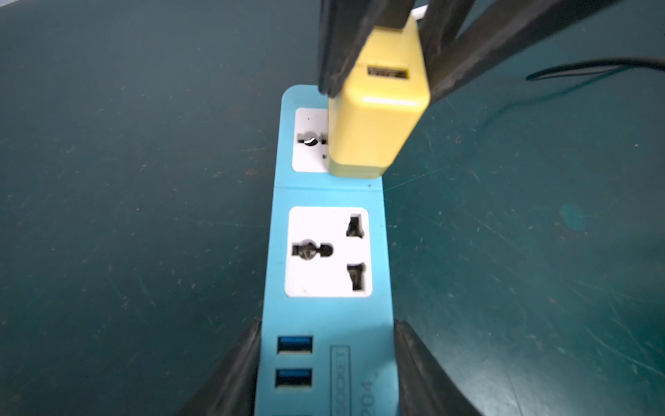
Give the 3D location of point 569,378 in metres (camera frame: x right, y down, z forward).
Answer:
(0.103, 0.070, 0.100)

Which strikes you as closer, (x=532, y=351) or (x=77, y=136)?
(x=532, y=351)

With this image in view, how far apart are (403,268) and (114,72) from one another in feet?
0.779

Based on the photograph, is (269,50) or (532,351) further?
(269,50)

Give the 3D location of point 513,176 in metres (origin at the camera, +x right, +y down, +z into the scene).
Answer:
(0.106, -0.015, 0.134)

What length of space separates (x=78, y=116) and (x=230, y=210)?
0.429 feet

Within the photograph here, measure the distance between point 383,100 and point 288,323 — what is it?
0.246 ft

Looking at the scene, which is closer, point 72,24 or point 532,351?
point 532,351

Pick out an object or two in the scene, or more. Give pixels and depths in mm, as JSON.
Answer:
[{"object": "light-blue power strip", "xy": [327, 316], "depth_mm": 83}, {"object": "yellow adapter", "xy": [374, 126], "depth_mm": 73}]

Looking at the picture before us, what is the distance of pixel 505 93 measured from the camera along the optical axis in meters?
0.156

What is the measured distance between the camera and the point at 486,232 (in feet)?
0.398

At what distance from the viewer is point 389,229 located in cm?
12.1

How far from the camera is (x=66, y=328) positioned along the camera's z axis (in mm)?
112

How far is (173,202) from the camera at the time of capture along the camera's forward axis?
13.4cm

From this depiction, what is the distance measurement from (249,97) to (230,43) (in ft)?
0.183

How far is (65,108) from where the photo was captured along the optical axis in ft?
0.524

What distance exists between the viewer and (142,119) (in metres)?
0.156

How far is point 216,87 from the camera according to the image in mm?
165
